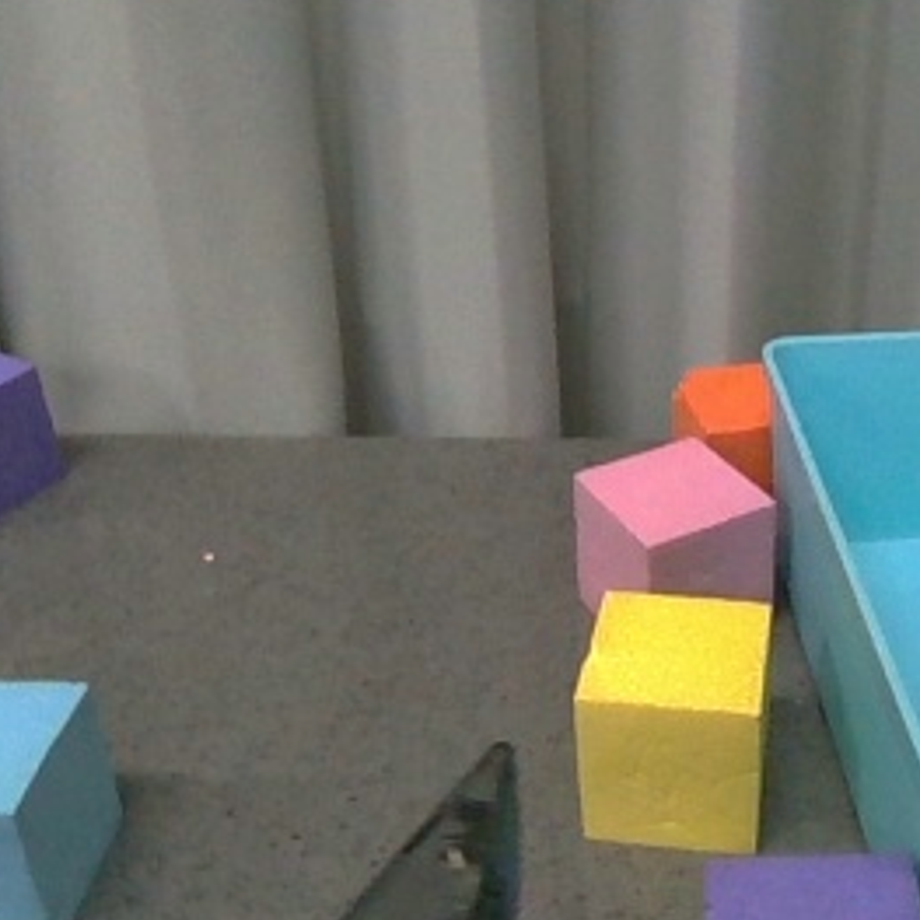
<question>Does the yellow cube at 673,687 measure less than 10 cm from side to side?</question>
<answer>Yes.</answer>
